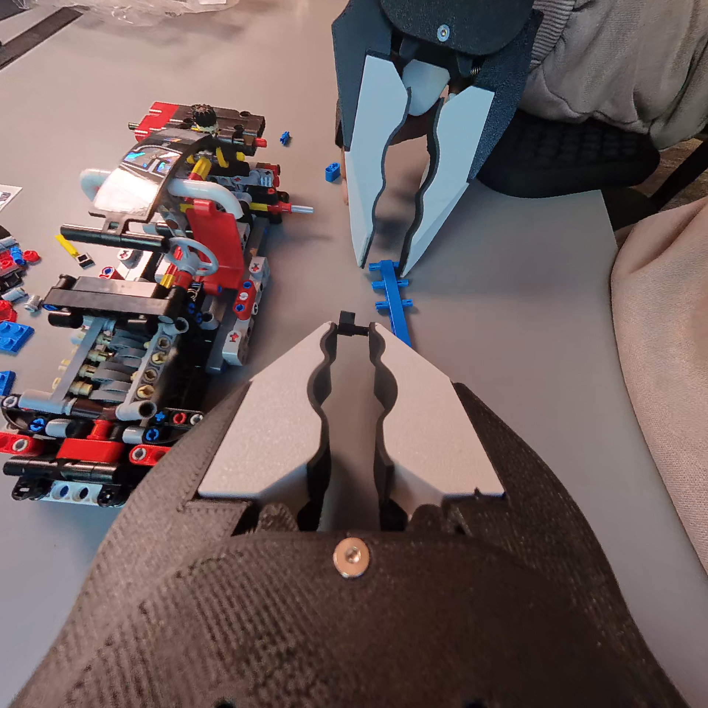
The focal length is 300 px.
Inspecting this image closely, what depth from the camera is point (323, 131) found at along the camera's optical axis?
276 millimetres

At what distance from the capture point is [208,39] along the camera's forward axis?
1.129 feet

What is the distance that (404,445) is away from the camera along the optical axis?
75mm

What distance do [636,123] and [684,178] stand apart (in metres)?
0.40

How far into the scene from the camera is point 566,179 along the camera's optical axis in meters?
0.24

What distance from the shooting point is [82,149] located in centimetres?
24.7

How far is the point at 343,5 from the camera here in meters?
0.41

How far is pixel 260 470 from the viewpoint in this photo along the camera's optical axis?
68 millimetres

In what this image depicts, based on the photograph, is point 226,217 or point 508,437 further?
point 226,217

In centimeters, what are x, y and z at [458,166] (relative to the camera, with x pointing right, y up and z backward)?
(5.8, 10.4, -16.4)

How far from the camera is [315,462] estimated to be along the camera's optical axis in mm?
71

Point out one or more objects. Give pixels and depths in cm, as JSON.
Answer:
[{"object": "small black pin", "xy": [347, 325], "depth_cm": 14.9}]

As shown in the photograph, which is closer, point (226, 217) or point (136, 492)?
point (136, 492)

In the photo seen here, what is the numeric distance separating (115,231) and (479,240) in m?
0.22

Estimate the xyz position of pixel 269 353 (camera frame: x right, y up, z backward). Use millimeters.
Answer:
(-50, 0, -175)

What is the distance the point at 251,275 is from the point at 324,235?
67 mm

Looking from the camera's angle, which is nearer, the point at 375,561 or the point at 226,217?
the point at 375,561

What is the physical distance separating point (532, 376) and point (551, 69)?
242 mm
